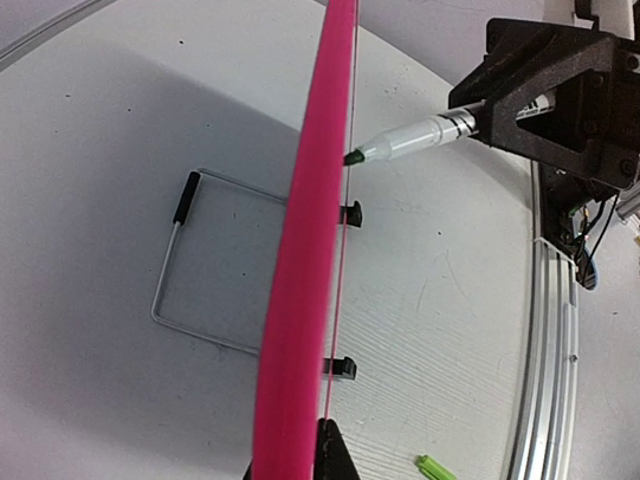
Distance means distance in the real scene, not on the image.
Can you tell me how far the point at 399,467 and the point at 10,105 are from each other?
1.704 feet

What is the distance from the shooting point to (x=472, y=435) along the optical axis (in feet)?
1.159

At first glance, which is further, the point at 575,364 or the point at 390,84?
the point at 390,84

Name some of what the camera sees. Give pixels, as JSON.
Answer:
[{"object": "wire stand", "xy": [166, 263]}]

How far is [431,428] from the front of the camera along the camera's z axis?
34.1cm

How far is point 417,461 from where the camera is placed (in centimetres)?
31.9

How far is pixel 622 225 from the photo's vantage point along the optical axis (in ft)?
2.404

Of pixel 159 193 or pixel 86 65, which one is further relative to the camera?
pixel 86 65

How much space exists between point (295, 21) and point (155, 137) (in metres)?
0.346

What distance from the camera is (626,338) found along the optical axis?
1.766 feet

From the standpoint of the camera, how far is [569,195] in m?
0.569

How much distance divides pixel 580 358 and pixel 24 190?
26.68 inches

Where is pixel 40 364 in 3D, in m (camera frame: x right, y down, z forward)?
(-0.204, 0.094, 0.238)

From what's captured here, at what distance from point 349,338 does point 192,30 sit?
1.445ft

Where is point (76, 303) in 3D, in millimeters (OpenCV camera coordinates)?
(-189, 50, 271)

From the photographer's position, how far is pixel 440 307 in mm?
413

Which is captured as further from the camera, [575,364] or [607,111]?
[575,364]

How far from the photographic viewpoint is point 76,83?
0.363 metres
